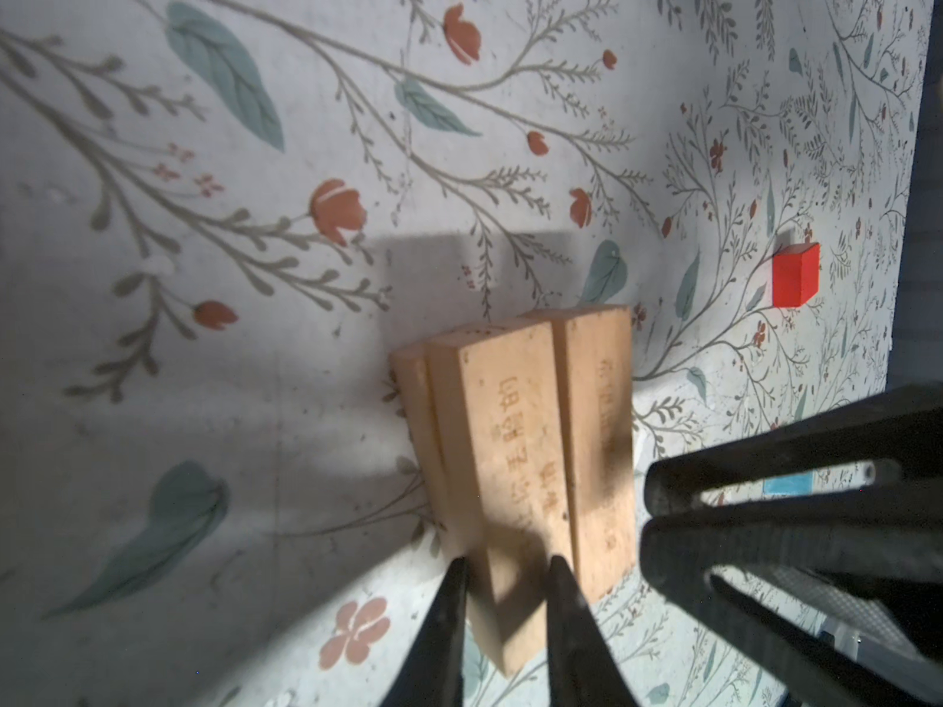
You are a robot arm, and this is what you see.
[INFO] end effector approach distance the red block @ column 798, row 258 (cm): 16.3
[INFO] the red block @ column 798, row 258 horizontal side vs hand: right
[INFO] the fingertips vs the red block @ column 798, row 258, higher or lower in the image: lower
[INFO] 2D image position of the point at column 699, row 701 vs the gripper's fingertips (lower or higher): lower
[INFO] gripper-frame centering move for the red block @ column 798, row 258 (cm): right: 16.9, up: 3.1
